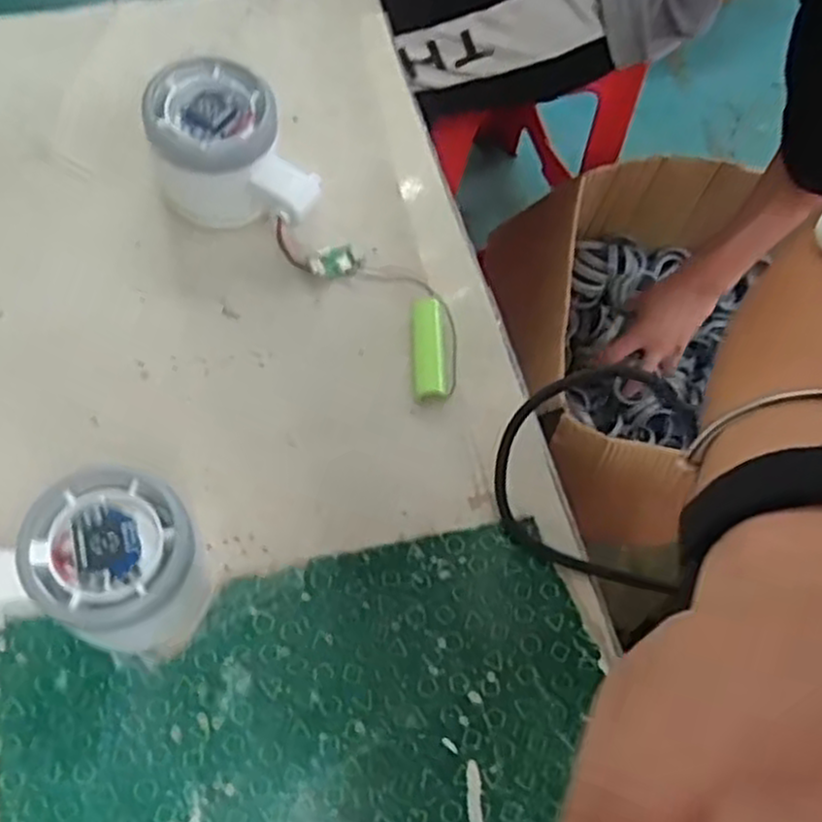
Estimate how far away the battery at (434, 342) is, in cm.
36.1
